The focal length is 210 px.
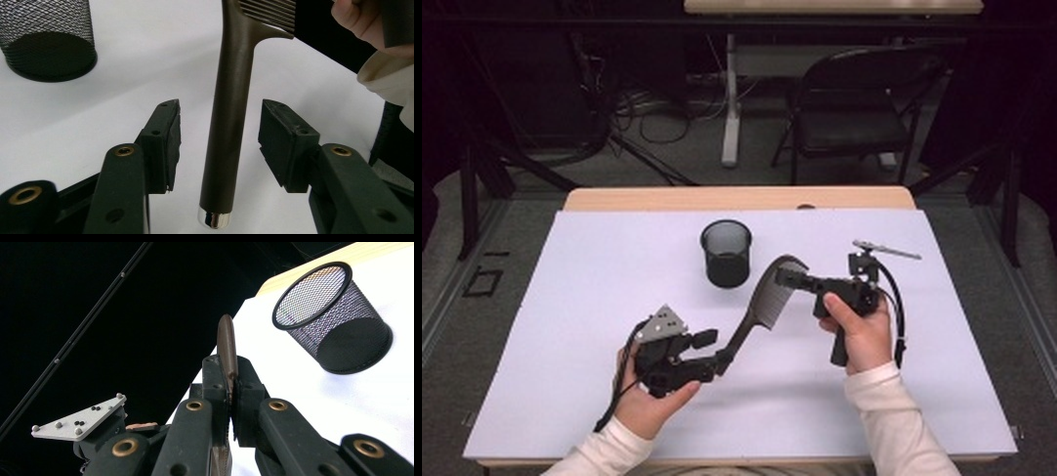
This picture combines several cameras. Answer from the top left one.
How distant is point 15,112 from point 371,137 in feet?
1.396

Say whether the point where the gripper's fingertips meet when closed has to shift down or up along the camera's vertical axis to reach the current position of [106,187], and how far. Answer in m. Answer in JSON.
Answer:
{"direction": "down", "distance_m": 0.017}

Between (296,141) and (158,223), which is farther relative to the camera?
(158,223)

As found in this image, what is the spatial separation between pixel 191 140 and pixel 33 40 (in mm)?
164

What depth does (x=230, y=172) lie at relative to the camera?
3.99 inches

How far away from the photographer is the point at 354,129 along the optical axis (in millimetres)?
306

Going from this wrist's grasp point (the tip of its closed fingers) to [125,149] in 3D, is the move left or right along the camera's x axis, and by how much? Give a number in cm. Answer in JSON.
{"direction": "left", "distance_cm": 3.9}

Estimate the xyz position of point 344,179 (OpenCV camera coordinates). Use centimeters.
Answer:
(3.9, 1.8, 6.0)

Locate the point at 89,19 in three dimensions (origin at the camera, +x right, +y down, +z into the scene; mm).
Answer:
(-115, -95, 206)

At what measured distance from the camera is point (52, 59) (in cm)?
19.8

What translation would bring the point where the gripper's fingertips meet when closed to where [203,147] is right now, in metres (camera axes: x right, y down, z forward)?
(-0.013, 0.029, 0.102)

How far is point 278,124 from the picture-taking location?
0.090 m

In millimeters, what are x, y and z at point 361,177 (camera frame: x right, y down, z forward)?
(44, 18, 60)

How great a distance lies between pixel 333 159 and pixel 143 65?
0.244 m

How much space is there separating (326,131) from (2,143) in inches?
13.43

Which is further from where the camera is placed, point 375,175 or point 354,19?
point 354,19

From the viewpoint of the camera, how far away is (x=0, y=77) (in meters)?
0.200

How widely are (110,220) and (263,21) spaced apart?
0.105m

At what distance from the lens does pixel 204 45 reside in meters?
0.334

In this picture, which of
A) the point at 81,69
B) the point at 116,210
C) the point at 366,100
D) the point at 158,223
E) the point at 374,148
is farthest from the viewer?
the point at 366,100

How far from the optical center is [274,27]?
4.29 inches

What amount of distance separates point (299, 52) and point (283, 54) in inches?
2.10

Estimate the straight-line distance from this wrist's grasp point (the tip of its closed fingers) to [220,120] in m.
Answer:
0.011

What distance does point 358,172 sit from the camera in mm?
62

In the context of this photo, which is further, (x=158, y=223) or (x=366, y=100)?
(x=366, y=100)

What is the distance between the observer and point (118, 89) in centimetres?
23.0

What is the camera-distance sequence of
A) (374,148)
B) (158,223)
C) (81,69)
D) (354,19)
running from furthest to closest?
(374,148), (81,69), (354,19), (158,223)
